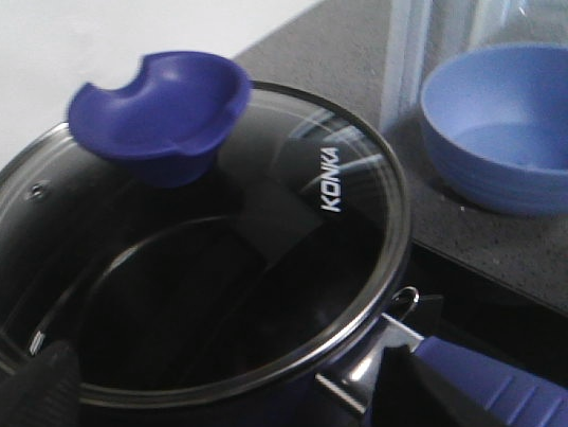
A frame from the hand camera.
As seen in the frame, on which horizontal side of the lighter blue bowl at (494, 101) are the fingertips?
left
Thinking about the pot at (219, 291), would the lighter blue bowl at (494, 101) need to go farther away from the camera or closer to the camera to end up in the same spot?
closer
Which direction on screen, down or up, brings the pot at (219, 291) to the lighter blue bowl at (494, 101)?
up
Imagine someone sliding the pot at (219, 291) over to the lighter blue bowl at (494, 101). Right or left, in the image?
right
